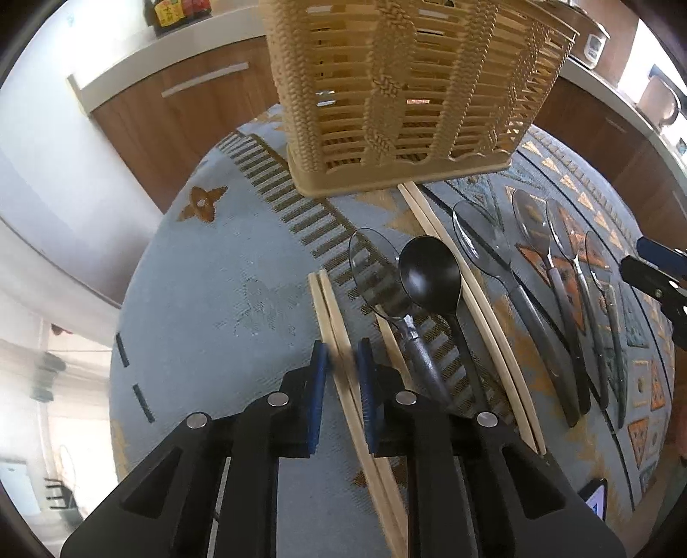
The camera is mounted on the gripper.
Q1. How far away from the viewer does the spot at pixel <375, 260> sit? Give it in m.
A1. Its depth is about 0.149 metres.

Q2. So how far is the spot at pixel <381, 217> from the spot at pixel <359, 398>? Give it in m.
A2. It comes to 0.106 metres.

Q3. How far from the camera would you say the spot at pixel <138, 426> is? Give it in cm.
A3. Around 11.0 centimetres.

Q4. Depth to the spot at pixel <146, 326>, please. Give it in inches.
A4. 5.3 inches or so.

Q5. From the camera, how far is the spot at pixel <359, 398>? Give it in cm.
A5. It's about 12.0 centimetres away.

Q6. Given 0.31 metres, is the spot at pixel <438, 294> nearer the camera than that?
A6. Yes.

